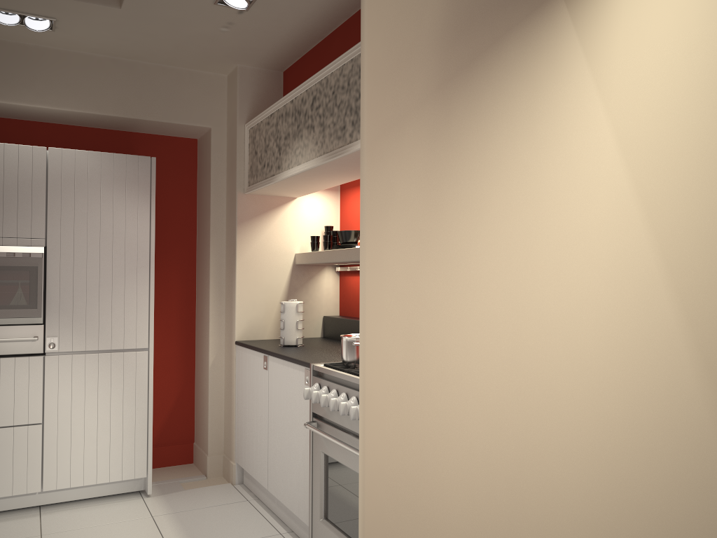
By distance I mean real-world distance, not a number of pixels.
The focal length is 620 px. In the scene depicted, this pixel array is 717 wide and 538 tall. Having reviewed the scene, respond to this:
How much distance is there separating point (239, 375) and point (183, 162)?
181 centimetres

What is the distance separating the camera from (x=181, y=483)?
4.46m

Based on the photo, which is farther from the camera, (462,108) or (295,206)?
(295,206)

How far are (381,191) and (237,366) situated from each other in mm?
4243

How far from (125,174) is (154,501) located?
215 cm

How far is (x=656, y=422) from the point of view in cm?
18

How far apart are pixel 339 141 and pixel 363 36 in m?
2.83

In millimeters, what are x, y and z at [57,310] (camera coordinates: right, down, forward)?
(-1883, 283, 3878)

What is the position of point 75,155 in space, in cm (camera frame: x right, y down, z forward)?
(-180, -70, 395)

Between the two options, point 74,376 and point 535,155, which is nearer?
point 535,155

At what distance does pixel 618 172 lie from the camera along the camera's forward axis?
0.65 feet

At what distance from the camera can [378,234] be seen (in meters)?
0.33

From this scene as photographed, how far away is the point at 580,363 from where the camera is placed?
211 mm

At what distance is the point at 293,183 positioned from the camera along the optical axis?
4010 millimetres

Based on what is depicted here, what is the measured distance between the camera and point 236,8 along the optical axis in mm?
3517

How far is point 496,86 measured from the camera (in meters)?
0.25

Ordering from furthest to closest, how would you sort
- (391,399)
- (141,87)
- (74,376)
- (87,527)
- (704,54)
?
(141,87) > (74,376) > (87,527) > (391,399) > (704,54)

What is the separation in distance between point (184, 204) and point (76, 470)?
2.11 metres

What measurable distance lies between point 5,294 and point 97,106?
1427mm

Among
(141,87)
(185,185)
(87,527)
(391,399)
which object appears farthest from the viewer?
(185,185)

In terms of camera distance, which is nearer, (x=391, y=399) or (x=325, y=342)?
(x=391, y=399)

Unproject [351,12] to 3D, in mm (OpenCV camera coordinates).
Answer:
(-43, -1470, 3608)

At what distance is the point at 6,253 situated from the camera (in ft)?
12.3
